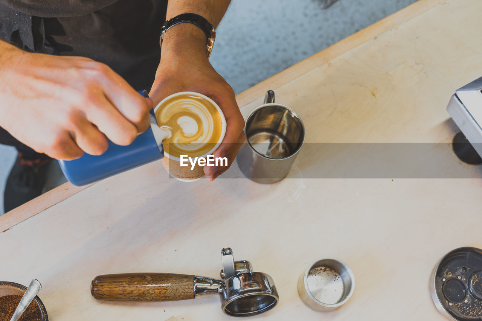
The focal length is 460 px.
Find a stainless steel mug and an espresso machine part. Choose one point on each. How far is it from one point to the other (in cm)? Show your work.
Stainless steel mug: at (270, 142), depth ~ 62.6 cm
Espresso machine part: at (186, 286), depth ~ 51.6 cm
Gap across the image ~ 19.5 cm
Depth gap = 62.6 - 51.6 = 11.0 cm
Straight-line distance = sqrt(gap across the image**2 + depth gap**2) = sqrt(19.5**2 + 11.0**2) = 22.4 cm
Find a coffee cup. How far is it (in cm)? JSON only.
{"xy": [189, 132], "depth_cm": 49.3}
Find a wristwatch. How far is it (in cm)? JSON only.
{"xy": [194, 22], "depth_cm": 59.2}
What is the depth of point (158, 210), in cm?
58.3
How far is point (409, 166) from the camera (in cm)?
63.0
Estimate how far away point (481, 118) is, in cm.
57.0
